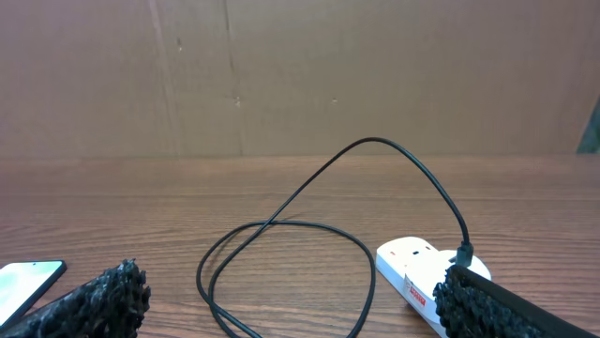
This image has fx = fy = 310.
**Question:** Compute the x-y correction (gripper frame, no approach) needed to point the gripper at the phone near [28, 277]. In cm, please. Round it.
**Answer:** It's 31 cm to the left and 18 cm down in the gripper's frame.

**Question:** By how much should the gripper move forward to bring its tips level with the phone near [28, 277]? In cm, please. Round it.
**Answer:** 19 cm in the pointing direction.

